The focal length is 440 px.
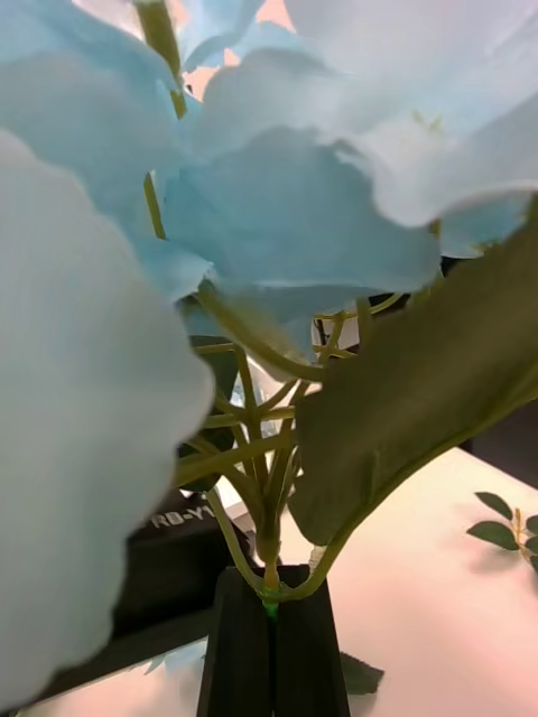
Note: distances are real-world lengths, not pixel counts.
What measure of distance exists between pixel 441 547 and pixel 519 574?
7.5 centimetres

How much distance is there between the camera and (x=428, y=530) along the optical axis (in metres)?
0.50

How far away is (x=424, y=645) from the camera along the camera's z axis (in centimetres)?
38.5

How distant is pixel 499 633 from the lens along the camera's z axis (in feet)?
1.25

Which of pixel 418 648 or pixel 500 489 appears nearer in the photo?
pixel 418 648

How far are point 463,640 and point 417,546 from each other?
0.11m

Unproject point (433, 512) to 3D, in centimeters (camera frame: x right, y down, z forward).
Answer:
(20.2, 18.1, 52.0)

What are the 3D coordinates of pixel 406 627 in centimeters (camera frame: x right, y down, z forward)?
(13.2, 24.8, 40.3)

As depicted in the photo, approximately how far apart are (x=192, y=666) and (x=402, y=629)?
0.660 ft

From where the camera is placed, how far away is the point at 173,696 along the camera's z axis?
0.39m

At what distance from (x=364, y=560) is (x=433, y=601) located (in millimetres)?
80

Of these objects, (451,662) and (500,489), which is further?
(500,489)

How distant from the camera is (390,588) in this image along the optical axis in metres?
0.44

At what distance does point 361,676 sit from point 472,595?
0.13 metres

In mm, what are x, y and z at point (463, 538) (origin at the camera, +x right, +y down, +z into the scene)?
(219, 195, 478)

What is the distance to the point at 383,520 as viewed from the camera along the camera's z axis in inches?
20.79

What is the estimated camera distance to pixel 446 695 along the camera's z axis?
34.8 centimetres

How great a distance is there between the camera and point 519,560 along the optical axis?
43.9cm

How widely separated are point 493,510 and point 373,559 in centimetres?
15.4

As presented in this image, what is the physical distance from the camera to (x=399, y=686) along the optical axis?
0.36 metres
